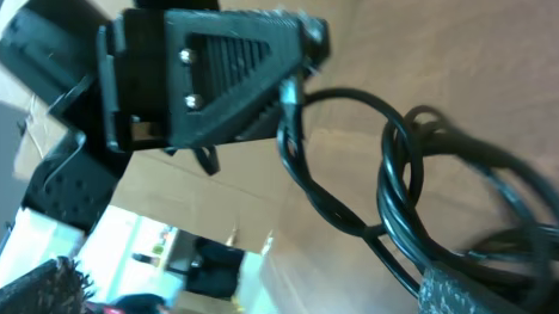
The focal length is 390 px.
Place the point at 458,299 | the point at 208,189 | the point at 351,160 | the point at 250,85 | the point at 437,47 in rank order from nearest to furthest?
the point at 458,299 < the point at 250,85 < the point at 437,47 < the point at 351,160 < the point at 208,189

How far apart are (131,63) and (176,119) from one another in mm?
34

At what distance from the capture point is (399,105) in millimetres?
712

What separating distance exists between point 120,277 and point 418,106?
380.0 cm

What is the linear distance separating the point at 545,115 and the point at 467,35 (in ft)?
0.710

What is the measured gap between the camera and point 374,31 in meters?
0.913

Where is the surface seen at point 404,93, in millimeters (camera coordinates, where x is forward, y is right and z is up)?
(708, 224, 115)

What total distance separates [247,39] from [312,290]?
70.0 cm

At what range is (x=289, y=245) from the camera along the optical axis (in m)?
0.943

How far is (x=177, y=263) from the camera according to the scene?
3.861 m

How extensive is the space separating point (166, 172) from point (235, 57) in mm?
882

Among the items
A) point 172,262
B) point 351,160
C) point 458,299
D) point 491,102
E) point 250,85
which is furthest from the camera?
point 172,262

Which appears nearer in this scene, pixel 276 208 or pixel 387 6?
pixel 387 6

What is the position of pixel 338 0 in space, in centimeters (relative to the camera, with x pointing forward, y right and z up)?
(106.6, 16.3, 43.5)

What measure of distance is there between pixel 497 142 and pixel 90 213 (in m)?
0.458

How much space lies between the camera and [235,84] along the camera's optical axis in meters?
0.161

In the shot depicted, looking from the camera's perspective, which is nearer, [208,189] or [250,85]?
[250,85]

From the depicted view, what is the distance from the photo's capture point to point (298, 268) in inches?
34.05

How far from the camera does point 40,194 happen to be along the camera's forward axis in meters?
0.272

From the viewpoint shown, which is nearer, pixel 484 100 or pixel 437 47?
pixel 484 100

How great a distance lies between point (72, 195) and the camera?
274mm

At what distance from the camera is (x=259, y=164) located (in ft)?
3.477

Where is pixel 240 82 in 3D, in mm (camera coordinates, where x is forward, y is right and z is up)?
(157, -16, 30)
